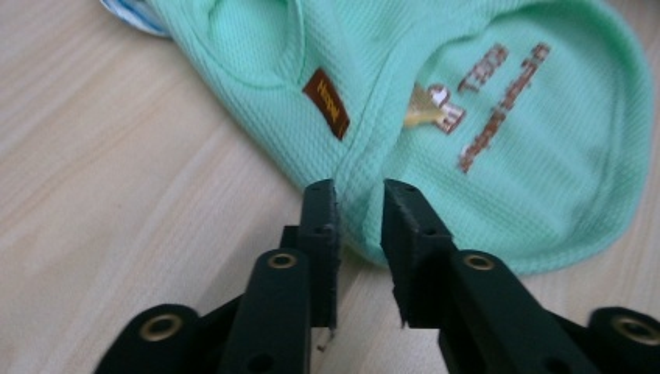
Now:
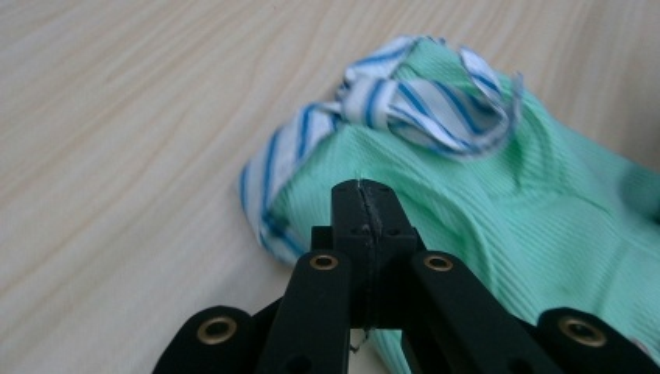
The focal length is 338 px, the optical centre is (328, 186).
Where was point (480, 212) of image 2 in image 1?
out of view
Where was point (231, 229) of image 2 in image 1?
[88, 17]
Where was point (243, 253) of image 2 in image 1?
[99, 33]
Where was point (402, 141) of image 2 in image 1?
out of view
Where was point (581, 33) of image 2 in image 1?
out of view
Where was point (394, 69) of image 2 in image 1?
out of view
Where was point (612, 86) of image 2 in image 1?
out of view
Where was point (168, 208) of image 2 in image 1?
[26, 0]
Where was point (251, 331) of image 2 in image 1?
on the gripper
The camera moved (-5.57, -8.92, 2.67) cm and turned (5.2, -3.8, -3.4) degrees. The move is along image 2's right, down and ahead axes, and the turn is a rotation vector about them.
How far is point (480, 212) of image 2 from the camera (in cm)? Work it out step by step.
Same point in image 1: out of view, so can't triangulate
Estimated depth ≈ 12.0 cm
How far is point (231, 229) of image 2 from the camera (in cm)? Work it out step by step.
Same point in image 1: (88, 17)
Lens distortion: small
With the camera's turn undone = (88, 17) rotated by (-5.2, 3.8, 3.4) degrees = (137, 48)
Disparity in y = 48 - 229 = -181 px
Pixels from centre = 48 - 186 = -138 px
Depth = (focal length * move down - pixels from centre * move ahead) / disparity = (338 * (-8.92) - (-138) * 2.67) / (-181) = (-3014.96 - (-368.46)) / (-181) = -2646.5 / (-181) = 14.6 cm
